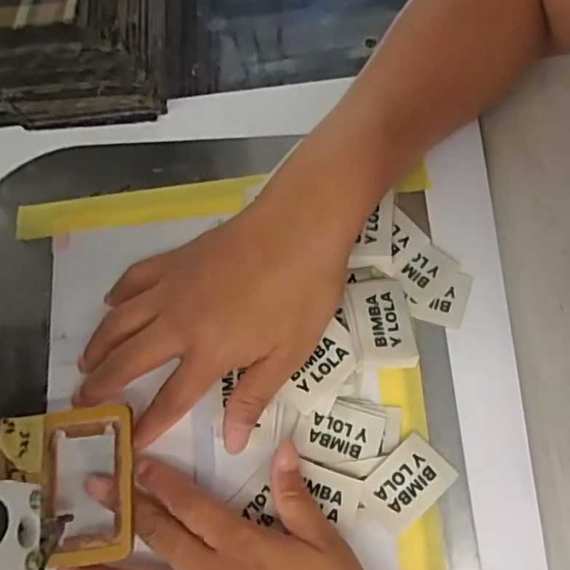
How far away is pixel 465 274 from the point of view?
315mm

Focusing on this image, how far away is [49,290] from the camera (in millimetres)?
379

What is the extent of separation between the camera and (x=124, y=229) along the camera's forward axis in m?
0.381

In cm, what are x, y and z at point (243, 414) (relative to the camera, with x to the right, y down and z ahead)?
(-1.9, 7.0, 29.3)

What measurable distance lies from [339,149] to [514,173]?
0.458 feet

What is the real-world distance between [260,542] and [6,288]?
9.12 inches

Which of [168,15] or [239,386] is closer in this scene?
[239,386]

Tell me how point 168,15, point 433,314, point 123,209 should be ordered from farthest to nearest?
1. point 168,15
2. point 123,209
3. point 433,314

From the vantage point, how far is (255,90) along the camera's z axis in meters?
0.393

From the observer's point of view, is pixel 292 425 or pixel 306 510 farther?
pixel 292 425

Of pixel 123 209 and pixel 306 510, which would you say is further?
pixel 123 209

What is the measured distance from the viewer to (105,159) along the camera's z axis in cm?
40.4

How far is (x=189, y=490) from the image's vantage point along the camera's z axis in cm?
29.4

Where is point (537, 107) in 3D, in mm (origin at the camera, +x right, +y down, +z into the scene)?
(176, -121, 362)

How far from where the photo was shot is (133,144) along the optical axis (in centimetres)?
40.2

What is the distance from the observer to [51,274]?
383 mm

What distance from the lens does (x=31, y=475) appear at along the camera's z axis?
0.317 meters

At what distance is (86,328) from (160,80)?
0.170 m

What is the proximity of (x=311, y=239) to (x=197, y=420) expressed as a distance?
0.424 ft

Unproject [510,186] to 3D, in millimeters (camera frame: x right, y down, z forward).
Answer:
(150, -64, 346)

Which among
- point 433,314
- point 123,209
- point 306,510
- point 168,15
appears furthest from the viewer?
point 168,15

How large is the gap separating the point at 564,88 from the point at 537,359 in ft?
0.639

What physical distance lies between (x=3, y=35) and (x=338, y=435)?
0.276 m
